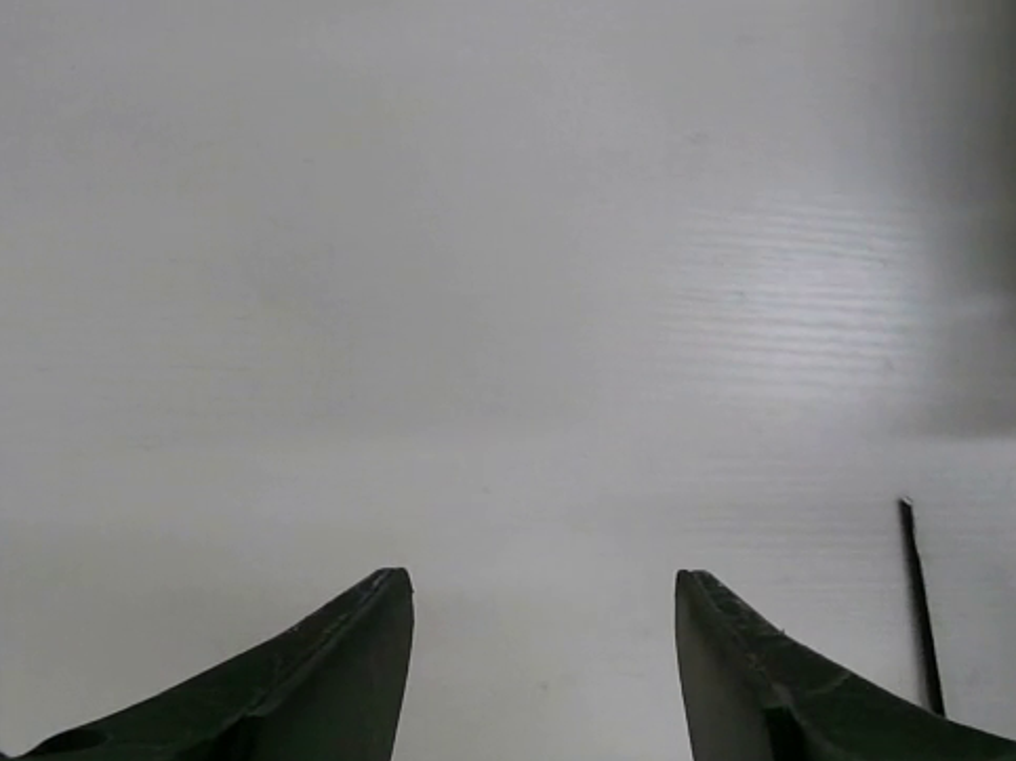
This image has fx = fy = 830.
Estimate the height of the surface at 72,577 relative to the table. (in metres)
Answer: Roughly 0.000m
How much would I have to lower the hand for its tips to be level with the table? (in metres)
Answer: Roughly 0.135m
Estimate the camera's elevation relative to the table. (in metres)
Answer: Roughly 0.282m
